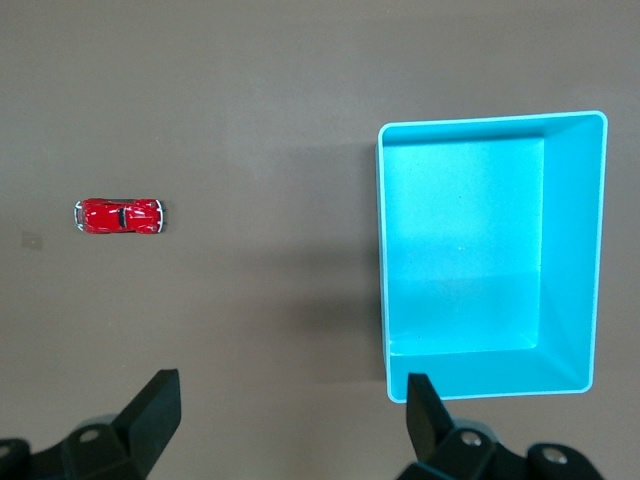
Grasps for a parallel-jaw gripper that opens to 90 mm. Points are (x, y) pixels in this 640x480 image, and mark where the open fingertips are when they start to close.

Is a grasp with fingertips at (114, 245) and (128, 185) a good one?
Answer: Yes

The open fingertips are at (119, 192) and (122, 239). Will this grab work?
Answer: Yes

